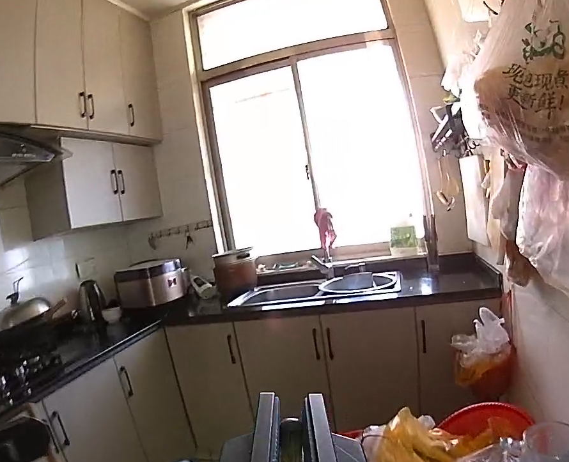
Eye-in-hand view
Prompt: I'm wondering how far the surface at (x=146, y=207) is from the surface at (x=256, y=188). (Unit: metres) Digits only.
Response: 0.63

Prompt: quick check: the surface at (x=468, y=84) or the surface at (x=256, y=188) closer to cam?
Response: surface at (x=468, y=84)

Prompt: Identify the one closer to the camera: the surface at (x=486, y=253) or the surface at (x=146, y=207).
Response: surface at (x=486, y=253)

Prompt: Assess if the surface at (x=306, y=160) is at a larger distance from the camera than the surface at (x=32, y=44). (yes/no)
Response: yes

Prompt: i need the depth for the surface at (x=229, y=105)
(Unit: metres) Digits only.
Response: 2.23

